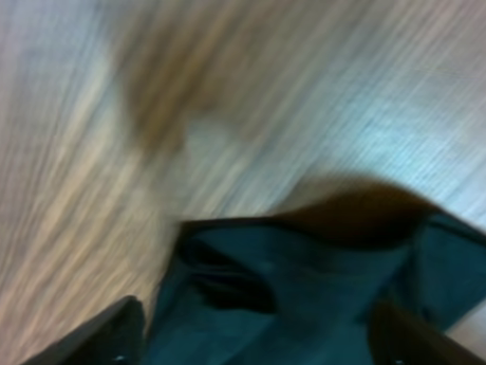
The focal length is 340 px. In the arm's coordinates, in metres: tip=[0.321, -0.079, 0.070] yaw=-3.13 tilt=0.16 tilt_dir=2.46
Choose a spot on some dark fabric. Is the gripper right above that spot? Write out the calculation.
Dark fabric: at (269, 294)
Where the gripper would land: (236, 181)
Offset right in the image ≈ 0.015 m
Offset up in the image ≈ -0.062 m
Image right, in the arm's axes = (cos(yaw), sin(yaw)) = (cos(-3.13), sin(-3.13)) = (-1.000, -0.012)
Image up, in the arm's axes = (-sin(yaw), cos(yaw)) = (0.012, -1.000)
Move = offset right × image right + offset up × image up = 0.015 × (-1.000, -0.012) + (-0.062) × (0.012, -1.000) = (-0.016, 0.062) m
Target = tip + move = (0.321, -0.079) + (-0.016, 0.062) = (0.305, -0.017) m
Distance to move = √((-0.016)² + 0.062²) = 0.064 m
Lined up (within 0.02 m)? 0.064 ≥ 0.02, so no
